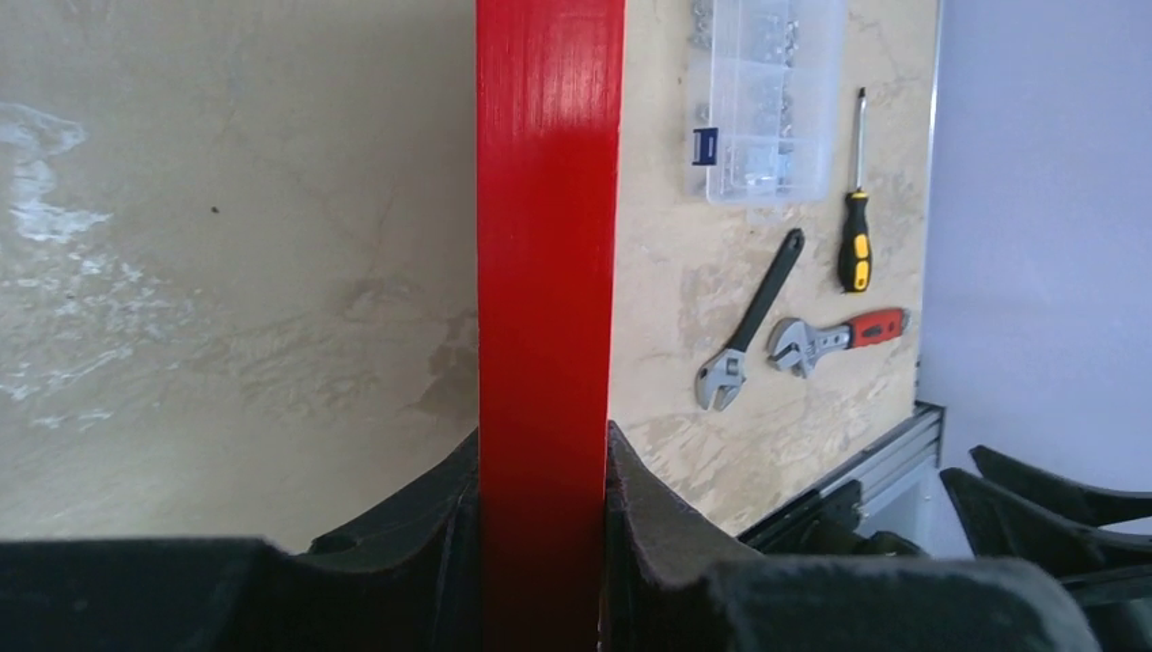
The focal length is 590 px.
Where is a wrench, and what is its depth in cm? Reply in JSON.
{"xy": [722, 376], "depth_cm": 52.0}
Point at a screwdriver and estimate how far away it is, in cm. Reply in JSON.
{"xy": [853, 265], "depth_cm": 58.1}
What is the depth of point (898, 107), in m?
0.602
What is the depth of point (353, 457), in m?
0.351
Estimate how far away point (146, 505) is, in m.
0.301
